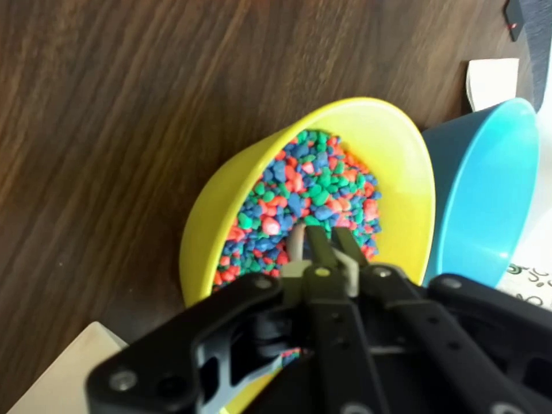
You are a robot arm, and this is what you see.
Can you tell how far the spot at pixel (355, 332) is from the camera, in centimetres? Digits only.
9.4
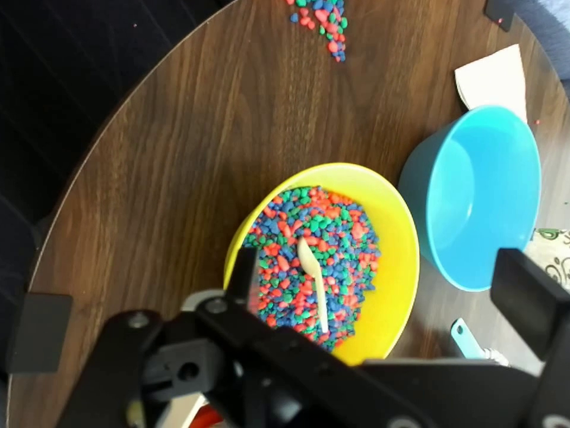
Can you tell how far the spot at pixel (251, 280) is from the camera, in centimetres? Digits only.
13.2
